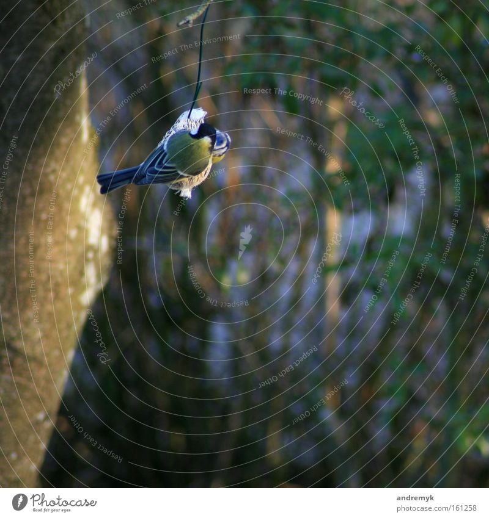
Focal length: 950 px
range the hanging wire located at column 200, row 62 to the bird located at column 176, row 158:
121 mm
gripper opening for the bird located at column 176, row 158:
60 mm
